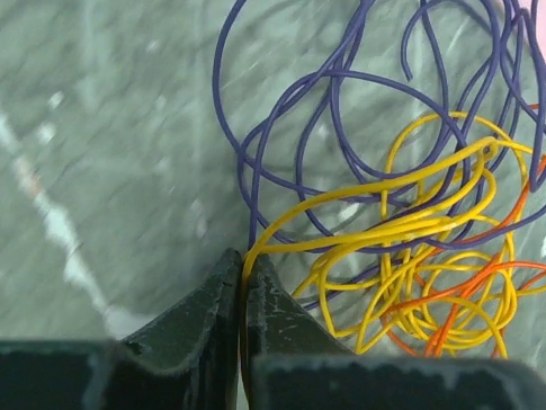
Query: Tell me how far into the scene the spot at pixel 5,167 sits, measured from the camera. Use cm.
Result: 12.2 cm
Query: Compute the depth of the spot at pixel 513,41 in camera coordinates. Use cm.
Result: 18.0 cm
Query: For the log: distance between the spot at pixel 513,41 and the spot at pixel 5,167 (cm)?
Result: 17.5 cm
